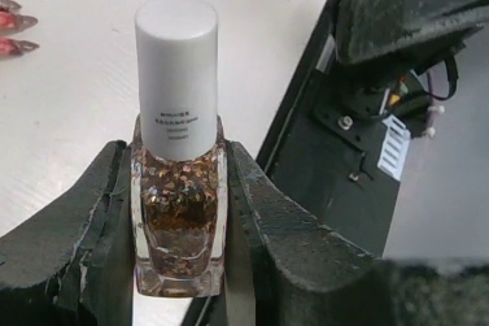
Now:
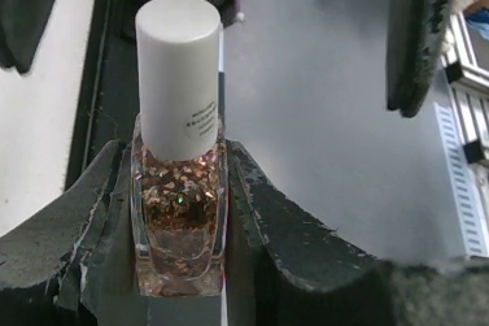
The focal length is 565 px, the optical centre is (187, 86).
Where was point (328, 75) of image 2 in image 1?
out of view
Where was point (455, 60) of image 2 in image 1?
out of view
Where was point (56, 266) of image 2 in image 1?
on the gripper
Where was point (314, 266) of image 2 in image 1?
on the gripper
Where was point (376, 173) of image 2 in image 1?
out of view
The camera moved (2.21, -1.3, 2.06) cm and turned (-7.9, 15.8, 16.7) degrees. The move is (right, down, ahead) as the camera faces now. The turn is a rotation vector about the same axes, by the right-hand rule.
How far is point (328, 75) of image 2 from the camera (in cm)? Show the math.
Same point in image 1: out of view, so can't triangulate
Estimated depth ≈ 67.7 cm
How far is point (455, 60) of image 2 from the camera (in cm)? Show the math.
Same point in image 1: out of view, so can't triangulate
Estimated depth ≈ 80.0 cm
